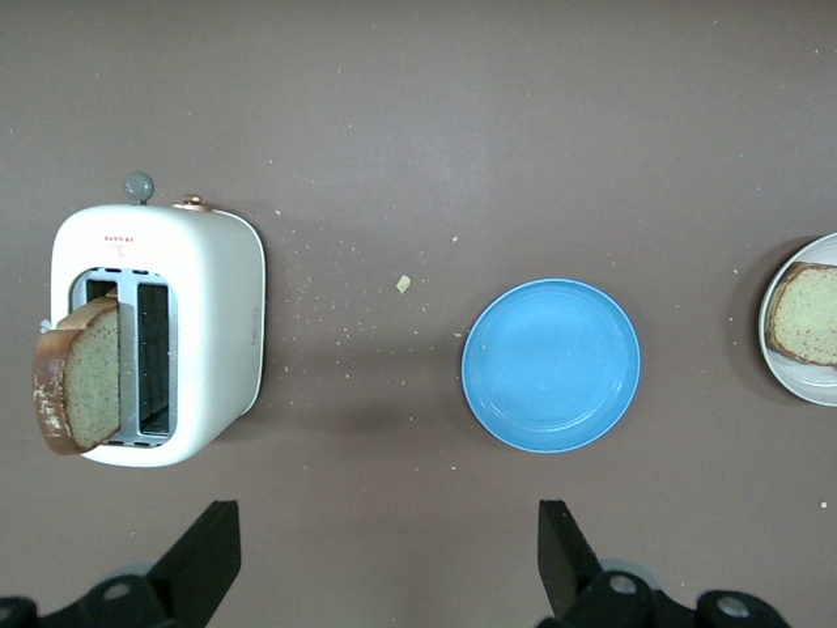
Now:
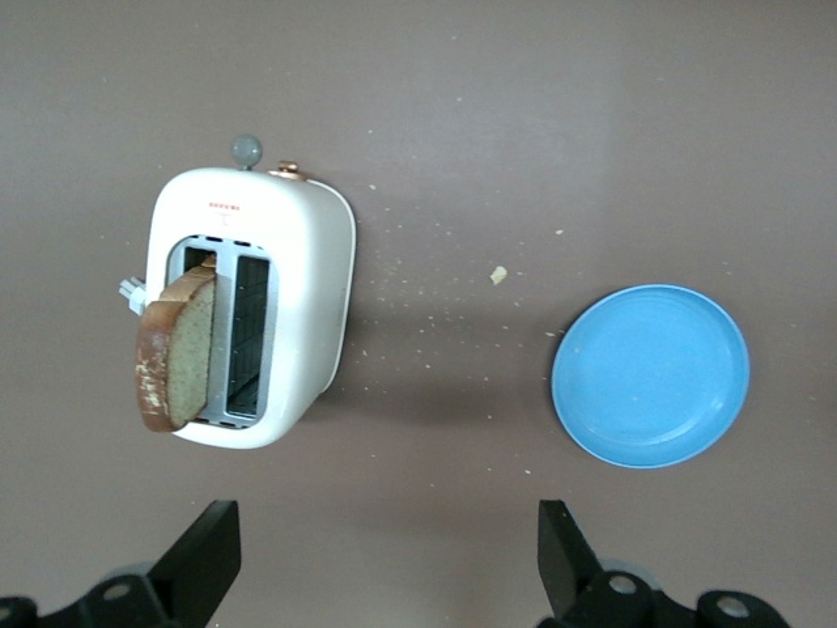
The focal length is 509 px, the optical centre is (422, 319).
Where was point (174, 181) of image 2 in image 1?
[70, 219]
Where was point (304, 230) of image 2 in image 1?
[197, 255]
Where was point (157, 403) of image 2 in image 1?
[58, 425]
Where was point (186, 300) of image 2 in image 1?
[83, 327]
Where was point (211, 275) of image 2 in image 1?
[112, 304]
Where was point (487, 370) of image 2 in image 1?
[403, 375]
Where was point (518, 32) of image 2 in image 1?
[397, 61]
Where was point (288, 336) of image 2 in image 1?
[191, 355]
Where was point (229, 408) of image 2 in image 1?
[144, 429]
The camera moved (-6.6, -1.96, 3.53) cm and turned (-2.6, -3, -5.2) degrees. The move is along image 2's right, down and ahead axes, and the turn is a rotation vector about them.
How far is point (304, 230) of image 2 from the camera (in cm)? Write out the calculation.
Match in image 1: (197, 255)
Lens distortion: small
Without the rotation = (197, 255) rotated by (2.6, 3, 5.2) degrees = (234, 214)
Parallax in x = 234 - 304 = -70 px
Pixels from centre = 234 - 422 = -188 px
Depth = (focal length × move right - pixels from centre × move ahead) / parallax = (509 × (-6.6) - (-188) × 3.53) / (-70) = (-3359.4 - (-663.64)) / (-70) = -2695.76 / (-70) = 38.5 cm
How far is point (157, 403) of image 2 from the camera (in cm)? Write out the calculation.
Match in image 1: (58, 425)
Lens distortion: small
Without the rotation = (58, 425) rotated by (2.6, 3, 5.2) degrees = (92, 367)
Parallax in x = 92 - 157 = -65 px
Pixels from centre = 92 - 422 = -330 px
Depth = (focal length × move right - pixels from centre × move ahead) / parallax = (509 × (-6.6) - (-330) × 3.53) / (-65) = (-3359.4 - (-1164.9)) / (-65) = -2194.5 / (-65) = 33.8 cm
